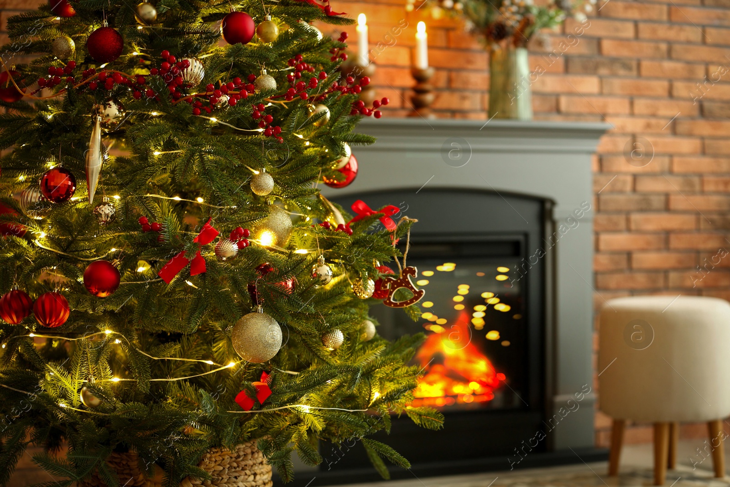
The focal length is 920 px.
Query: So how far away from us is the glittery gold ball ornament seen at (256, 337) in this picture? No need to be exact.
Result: 1.6m
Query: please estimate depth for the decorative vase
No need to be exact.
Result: 2.6m
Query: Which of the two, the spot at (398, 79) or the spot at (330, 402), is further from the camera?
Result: The spot at (398, 79)
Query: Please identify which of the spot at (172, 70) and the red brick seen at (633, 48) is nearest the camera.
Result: The spot at (172, 70)
